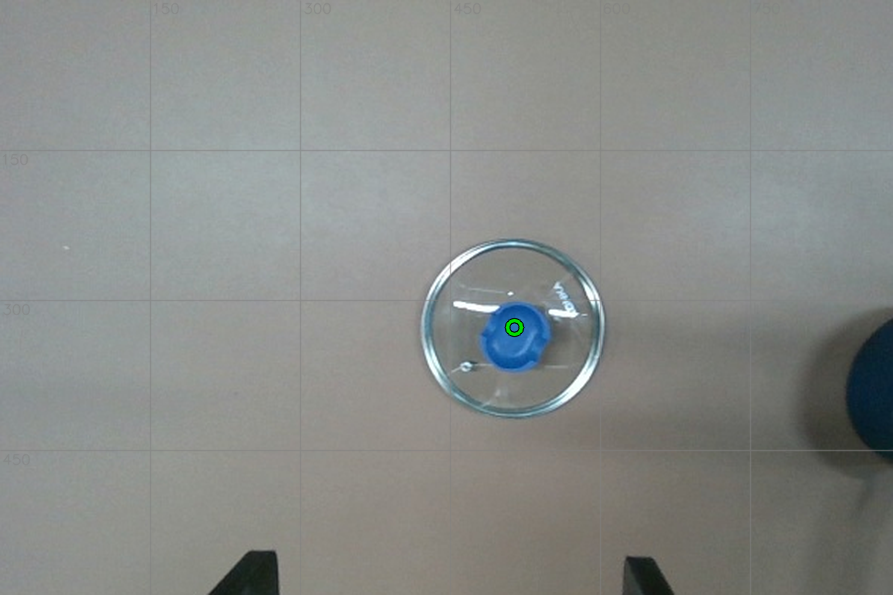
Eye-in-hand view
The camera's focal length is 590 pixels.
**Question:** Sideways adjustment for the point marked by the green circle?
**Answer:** right 1.3 inches

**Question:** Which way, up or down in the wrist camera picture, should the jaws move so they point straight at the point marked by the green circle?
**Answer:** up

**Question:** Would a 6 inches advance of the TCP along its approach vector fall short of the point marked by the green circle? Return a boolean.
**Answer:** true

